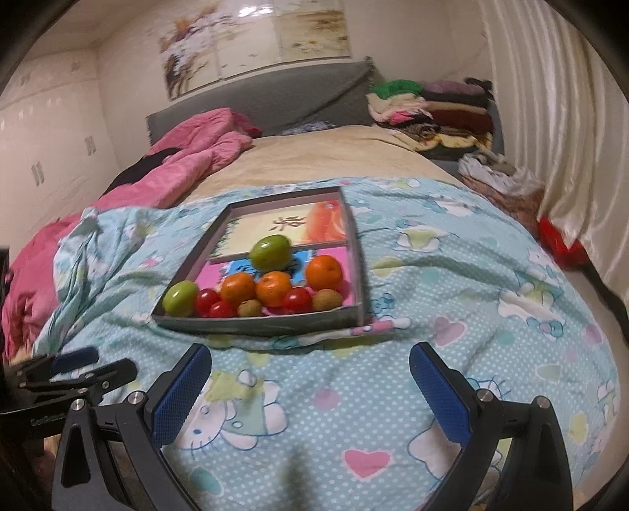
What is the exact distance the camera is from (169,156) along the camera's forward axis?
1.190m

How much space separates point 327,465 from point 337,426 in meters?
0.031

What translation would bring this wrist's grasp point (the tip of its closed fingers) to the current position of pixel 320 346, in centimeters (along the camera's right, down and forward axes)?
(0.7, 2.7, 8.0)

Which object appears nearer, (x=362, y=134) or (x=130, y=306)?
(x=130, y=306)

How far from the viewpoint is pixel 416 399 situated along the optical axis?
15.1cm

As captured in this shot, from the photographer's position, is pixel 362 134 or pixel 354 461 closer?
pixel 354 461

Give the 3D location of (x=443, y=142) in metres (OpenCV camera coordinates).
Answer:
(0.842, -0.854, 1.210)

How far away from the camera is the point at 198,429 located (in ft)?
0.509

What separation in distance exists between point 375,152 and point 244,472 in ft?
2.980

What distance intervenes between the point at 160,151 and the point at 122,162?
56.69 inches

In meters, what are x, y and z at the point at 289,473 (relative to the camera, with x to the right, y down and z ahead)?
(-0.015, 0.138, 0.126)

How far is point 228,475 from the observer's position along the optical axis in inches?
4.94

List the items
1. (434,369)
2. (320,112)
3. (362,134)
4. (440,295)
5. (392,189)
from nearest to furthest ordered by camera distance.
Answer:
(434,369) < (440,295) < (392,189) < (362,134) < (320,112)

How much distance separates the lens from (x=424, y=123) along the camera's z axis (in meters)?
1.208

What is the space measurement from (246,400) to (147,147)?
111.22 inches

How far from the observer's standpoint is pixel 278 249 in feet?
0.900

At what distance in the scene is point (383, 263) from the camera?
26.1cm

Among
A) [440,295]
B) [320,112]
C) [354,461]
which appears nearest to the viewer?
[354,461]

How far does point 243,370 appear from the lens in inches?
7.89

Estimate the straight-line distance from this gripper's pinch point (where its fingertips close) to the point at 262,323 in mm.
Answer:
87

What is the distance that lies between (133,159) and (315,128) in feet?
6.748

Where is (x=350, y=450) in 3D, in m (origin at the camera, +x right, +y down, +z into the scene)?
(0.026, 0.120, 0.133)

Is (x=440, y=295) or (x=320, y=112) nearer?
(x=440, y=295)

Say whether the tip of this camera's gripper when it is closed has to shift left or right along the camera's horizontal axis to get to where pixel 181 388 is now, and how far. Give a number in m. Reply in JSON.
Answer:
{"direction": "left", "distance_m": 0.052}

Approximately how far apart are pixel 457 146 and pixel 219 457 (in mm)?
1765

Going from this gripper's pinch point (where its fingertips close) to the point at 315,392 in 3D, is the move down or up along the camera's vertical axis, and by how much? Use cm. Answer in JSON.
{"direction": "down", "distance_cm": 5.6}

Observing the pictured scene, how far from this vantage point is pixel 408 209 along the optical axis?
37.7 cm
